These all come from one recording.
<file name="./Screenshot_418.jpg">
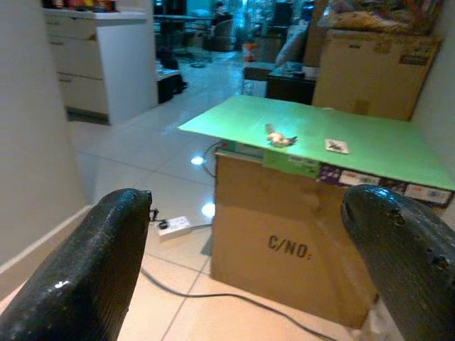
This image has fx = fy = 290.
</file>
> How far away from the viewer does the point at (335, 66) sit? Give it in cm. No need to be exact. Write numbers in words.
ninety-five centimetres
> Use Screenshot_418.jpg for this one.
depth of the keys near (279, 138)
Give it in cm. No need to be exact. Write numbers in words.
sixty-seven centimetres
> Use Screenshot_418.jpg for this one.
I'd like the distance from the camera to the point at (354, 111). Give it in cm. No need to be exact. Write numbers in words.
ninety-eight centimetres
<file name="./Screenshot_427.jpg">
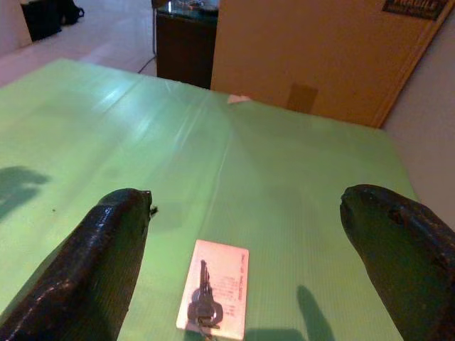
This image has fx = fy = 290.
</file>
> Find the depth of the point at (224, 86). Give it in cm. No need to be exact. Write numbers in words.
fifty-two centimetres
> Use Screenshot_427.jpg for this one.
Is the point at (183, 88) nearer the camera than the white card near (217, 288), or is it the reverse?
the white card near (217, 288)
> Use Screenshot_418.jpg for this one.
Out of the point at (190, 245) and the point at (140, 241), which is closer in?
the point at (140, 241)
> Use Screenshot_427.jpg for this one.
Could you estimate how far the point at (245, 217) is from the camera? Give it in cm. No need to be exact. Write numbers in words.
thirty centimetres
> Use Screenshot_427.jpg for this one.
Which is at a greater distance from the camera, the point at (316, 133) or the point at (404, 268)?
the point at (316, 133)
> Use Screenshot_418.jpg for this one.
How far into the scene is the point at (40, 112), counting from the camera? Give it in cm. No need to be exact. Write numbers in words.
ninety-two centimetres
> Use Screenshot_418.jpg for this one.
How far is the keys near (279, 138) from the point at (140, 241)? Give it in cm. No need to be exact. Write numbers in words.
sixty centimetres
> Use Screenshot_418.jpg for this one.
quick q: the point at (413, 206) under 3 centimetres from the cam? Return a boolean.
false
